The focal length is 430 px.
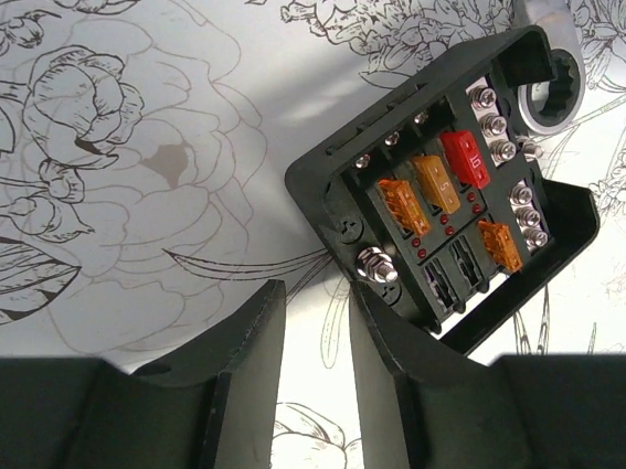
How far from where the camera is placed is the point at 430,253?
0.144m

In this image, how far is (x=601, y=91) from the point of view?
0.622 feet

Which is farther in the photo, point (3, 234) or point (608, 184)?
point (608, 184)

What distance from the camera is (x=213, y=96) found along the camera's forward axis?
13.0 cm

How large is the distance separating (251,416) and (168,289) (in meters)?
0.058

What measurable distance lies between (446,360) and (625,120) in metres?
0.190

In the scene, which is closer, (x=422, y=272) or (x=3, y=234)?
(x=3, y=234)

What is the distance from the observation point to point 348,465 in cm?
18.8

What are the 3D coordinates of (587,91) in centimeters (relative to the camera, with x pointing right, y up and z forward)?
(12.1, 6.3, 18.7)

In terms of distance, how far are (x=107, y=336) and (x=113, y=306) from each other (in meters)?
0.010

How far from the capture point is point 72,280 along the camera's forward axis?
128mm

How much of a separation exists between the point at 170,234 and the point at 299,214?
4.3 cm

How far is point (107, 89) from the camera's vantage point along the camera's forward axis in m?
0.119

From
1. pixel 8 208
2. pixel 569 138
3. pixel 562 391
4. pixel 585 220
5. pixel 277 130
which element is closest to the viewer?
pixel 562 391

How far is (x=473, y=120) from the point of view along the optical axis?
0.443 feet

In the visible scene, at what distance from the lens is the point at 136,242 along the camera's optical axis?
0.433 ft

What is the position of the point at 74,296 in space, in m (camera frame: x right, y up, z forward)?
(-0.071, -0.019, 0.129)

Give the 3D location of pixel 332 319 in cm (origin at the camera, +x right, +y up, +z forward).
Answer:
(0.8, -3.3, 16.6)

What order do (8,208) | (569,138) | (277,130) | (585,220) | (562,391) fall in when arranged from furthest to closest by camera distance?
(569,138), (585,220), (277,130), (8,208), (562,391)

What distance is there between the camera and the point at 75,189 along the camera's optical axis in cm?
12.2

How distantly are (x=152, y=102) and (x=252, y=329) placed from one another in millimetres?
72

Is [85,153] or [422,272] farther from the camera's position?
[422,272]
